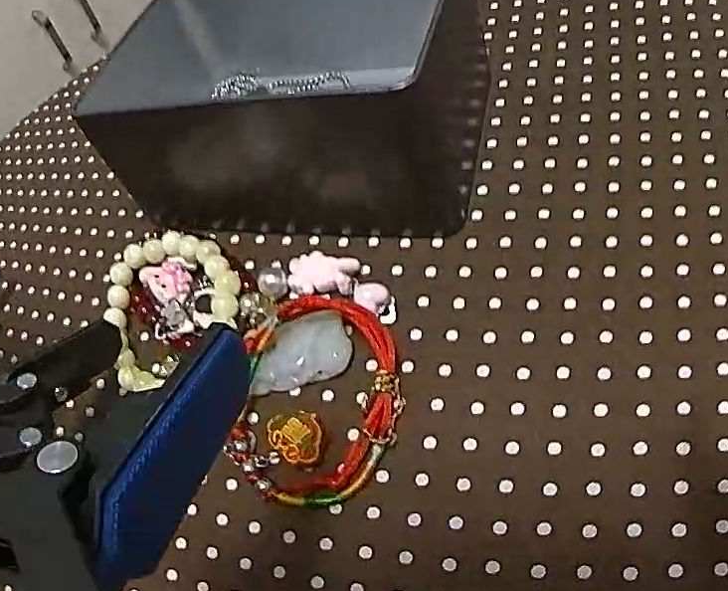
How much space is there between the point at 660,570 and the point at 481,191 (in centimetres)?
14.5

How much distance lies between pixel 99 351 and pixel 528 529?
0.491 feet

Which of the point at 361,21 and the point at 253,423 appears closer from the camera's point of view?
the point at 253,423

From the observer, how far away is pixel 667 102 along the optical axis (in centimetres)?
21.2

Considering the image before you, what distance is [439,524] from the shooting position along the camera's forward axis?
163 millimetres

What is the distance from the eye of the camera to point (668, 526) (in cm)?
14.1

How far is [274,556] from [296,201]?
4.75 inches

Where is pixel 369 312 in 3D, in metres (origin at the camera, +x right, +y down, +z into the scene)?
(0.002, 0.005, 0.191)

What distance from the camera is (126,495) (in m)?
0.08

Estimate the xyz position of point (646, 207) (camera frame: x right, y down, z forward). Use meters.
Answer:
(0.096, -0.028, 0.193)

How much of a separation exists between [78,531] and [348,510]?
114 millimetres

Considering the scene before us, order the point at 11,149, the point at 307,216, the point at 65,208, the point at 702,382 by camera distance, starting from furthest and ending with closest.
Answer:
the point at 11,149
the point at 65,208
the point at 307,216
the point at 702,382

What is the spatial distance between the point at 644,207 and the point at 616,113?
0.05m

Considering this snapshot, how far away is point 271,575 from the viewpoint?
169 mm

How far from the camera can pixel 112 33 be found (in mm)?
830

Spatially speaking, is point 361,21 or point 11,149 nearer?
point 361,21

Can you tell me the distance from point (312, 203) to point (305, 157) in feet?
0.08

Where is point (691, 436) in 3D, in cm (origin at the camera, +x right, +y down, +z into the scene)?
(8.7, 4.3, 15.1)

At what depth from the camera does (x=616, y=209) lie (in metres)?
0.20

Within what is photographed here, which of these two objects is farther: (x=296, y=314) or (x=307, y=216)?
(x=307, y=216)

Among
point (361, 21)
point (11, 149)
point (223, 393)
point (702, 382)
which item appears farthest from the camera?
point (11, 149)

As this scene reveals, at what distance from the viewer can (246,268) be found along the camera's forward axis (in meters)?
0.23

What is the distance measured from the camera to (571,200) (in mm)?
204
